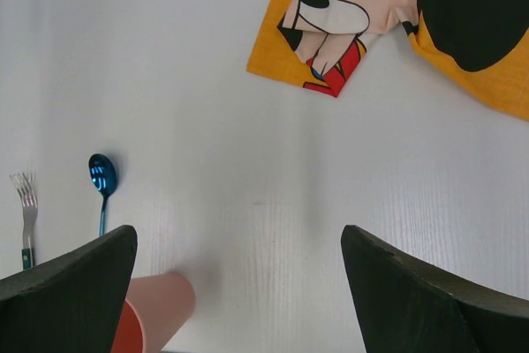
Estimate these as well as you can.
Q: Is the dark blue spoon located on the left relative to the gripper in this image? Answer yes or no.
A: Yes.
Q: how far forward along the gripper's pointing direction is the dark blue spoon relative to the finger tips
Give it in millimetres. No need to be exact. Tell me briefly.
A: About 200 millimetres, forward only.
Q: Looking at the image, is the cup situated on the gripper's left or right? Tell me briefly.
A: From what I can see, left.
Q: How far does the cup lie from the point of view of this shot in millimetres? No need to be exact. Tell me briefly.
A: 308 millimetres or so.
